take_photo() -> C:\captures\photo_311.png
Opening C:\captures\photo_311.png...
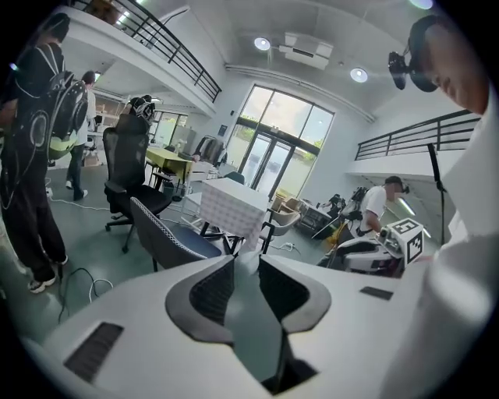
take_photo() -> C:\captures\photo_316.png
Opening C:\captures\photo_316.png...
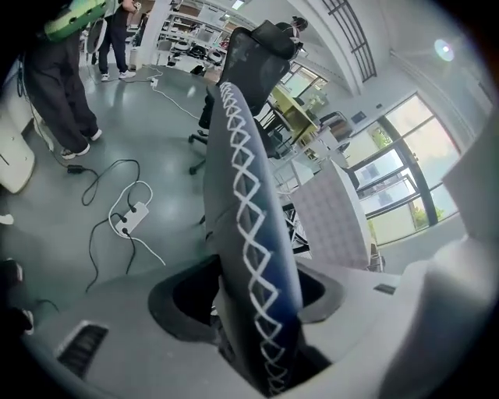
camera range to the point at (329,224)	0.66 meters.
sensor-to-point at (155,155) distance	0.77 meters.
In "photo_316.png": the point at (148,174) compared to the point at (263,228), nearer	The point at (263,228).
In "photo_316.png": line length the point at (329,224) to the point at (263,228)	0.80 meters.
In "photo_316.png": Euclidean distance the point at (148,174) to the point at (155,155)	0.19 meters.
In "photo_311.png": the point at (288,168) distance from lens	4.22 meters.
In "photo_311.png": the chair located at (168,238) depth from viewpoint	0.31 meters.
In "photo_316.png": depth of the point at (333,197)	0.64 meters.
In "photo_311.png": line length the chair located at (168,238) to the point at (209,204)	0.85 meters.
